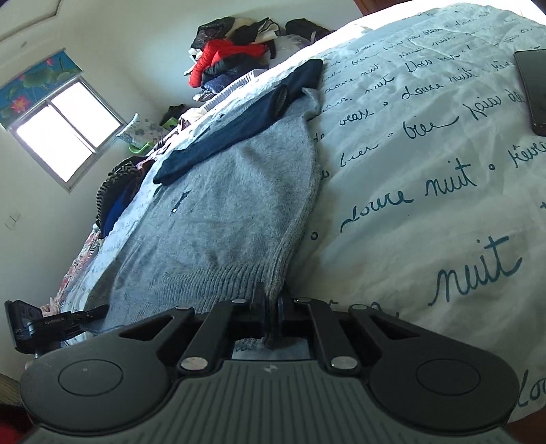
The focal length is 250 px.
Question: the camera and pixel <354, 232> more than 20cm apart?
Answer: no

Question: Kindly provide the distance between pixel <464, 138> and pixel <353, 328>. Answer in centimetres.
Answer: 14.6

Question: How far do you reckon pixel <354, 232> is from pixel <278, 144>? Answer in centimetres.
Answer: 18.1

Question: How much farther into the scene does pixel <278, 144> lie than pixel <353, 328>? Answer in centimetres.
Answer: 20.8

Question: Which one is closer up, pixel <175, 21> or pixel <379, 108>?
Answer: pixel <379, 108>

